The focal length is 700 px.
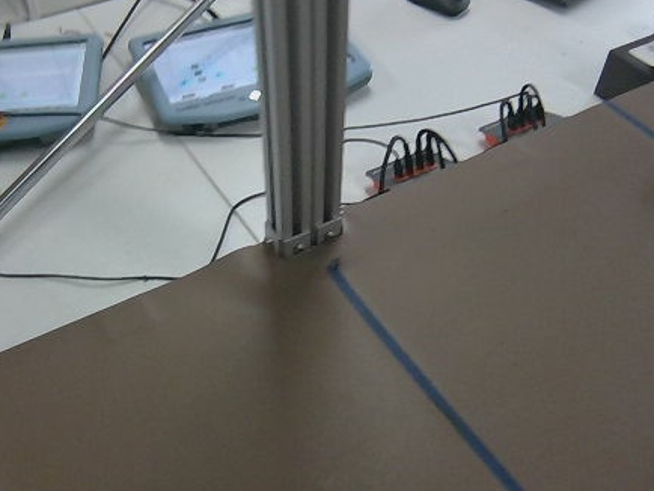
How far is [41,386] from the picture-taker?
492 mm

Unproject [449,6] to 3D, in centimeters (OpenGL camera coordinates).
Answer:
(16.2, 31.6, -95.1)

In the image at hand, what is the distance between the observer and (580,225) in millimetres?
637

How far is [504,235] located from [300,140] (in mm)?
217

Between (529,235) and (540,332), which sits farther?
(529,235)

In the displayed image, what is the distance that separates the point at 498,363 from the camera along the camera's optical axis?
54.4 cm

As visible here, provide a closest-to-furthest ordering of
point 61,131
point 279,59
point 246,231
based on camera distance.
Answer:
point 279,59 < point 246,231 < point 61,131

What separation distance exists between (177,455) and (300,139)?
239 millimetres

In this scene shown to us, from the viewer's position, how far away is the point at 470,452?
49.9 centimetres

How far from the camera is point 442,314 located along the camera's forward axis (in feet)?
1.855

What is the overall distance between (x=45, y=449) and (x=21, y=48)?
565 millimetres

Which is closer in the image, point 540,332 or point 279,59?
point 279,59

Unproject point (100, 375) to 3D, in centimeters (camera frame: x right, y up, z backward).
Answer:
(-16.6, -9.5, -50.2)

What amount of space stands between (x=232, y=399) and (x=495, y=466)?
0.192 m

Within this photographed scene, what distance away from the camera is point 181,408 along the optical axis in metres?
0.493

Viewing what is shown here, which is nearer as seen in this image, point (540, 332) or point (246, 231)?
point (540, 332)

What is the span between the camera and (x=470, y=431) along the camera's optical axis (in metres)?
0.508

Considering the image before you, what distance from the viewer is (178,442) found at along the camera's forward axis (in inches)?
18.87

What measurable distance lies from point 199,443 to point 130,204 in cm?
31.2

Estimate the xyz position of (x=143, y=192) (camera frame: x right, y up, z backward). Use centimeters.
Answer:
(-19.0, 5.5, -72.1)

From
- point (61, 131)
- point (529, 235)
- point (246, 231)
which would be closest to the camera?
point (529, 235)

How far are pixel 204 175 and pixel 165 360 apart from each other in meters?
0.279

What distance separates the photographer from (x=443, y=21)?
3.111 feet
